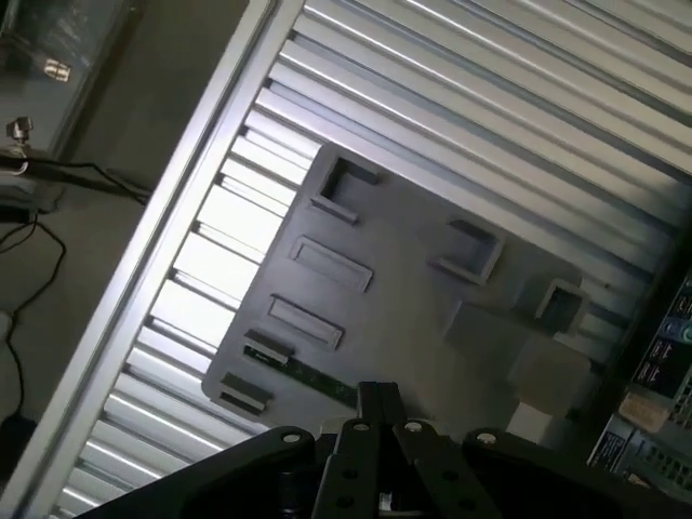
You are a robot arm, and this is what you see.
- camera-to-spot at pixel 63,62 distance: 1019 mm
- farther from camera (the ram at 307,375 vs the spot at pixel 123,212): the spot at pixel 123,212
- point-to-point distance the spot at pixel 270,216–the ram at 307,375: 118 mm
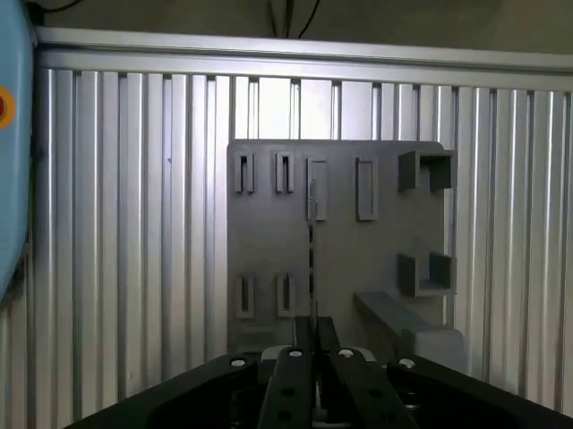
- camera-to-spot at pixel 536,122 distance: 356 mm
- farther from camera (the spot at pixel 258,29 vs the spot at pixel 337,129): the spot at pixel 258,29
- point-to-point distance the fixture at 269,258–the spot at pixel 514,98: 295 mm
